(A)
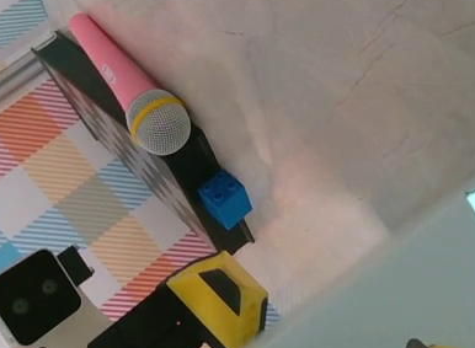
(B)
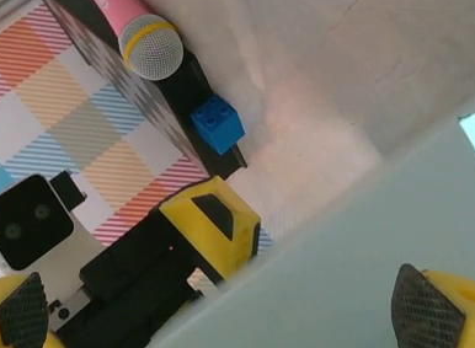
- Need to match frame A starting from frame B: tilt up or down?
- up
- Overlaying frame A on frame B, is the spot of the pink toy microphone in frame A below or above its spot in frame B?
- below
